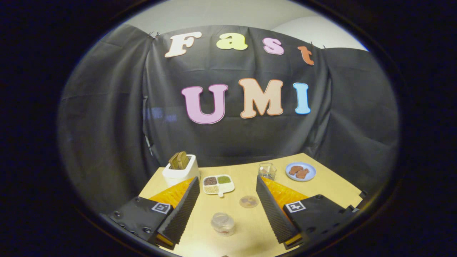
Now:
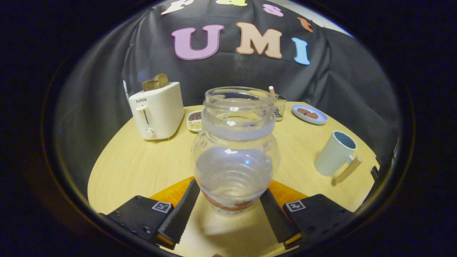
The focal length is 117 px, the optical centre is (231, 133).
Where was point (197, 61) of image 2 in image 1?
[208, 125]
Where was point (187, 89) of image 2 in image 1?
[201, 149]
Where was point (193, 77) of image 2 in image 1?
[206, 139]
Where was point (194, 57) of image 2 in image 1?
[205, 122]
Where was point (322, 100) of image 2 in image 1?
[323, 144]
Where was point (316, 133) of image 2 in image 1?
[302, 191]
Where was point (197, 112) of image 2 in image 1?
[210, 178]
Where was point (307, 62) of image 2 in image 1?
[308, 110]
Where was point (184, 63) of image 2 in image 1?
[196, 126]
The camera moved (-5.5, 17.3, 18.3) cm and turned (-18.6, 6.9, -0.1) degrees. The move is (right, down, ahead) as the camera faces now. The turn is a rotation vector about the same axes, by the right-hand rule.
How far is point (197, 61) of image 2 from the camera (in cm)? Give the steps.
In image 1: (208, 125)
Lens distortion: too large to triangulate
Estimated depth ≈ 53.4 cm
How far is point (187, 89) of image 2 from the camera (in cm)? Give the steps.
In image 1: (201, 149)
Lens distortion: too large to triangulate
Estimated depth ≈ 63.1 cm
